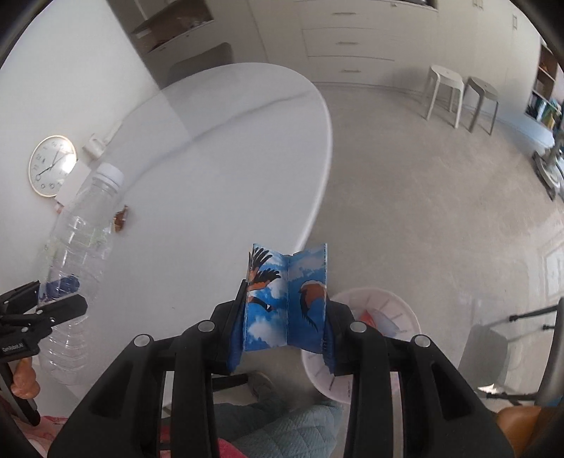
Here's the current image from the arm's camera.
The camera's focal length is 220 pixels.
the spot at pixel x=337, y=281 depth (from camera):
934 millimeters.
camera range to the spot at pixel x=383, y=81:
1485 millimeters.
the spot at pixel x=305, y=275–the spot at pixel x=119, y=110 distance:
1221 millimeters.
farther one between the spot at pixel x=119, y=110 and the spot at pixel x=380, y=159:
The spot at pixel x=380, y=159.
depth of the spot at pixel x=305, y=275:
104 millimeters.
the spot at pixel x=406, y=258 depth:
897 millimeters.
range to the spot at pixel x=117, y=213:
357 millimeters.
